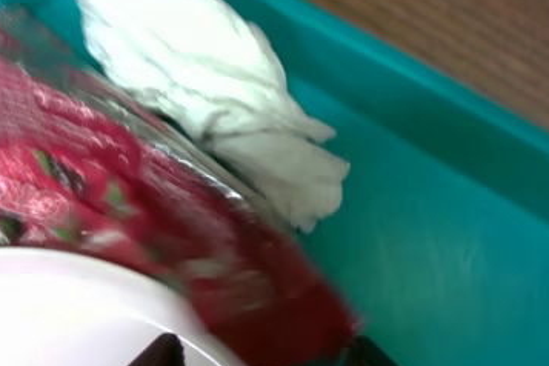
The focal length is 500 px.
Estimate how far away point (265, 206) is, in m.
0.124
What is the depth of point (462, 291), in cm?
13.6
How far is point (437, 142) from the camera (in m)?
0.137
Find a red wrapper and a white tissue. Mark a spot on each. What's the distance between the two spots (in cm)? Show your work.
Red wrapper: pixel (22, 159), depth ~ 12.7 cm
White tissue: pixel (189, 57), depth ~ 12.2 cm
Difference in the image plane ~ 5.0 cm
Depth difference = 12.7 - 12.2 = 0.5 cm
Total distance = sqrt(difference in the image plane**2 + depth difference**2) = sqrt(5.0**2 + 0.5**2) = 5.0 cm
